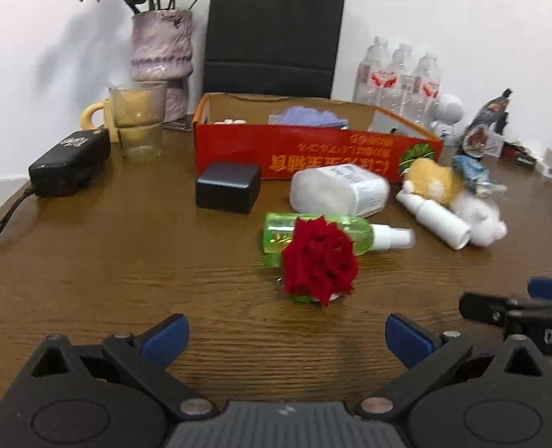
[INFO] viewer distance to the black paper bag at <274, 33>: 0.498 meters.
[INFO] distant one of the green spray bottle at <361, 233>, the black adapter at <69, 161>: The black adapter.
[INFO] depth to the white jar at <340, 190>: 0.267 meters.
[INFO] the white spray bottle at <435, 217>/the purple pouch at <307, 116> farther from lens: The purple pouch.
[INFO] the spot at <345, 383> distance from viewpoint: 0.153 meters.
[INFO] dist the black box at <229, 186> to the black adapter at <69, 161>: 0.200 meters.
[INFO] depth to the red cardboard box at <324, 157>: 0.357 meters.
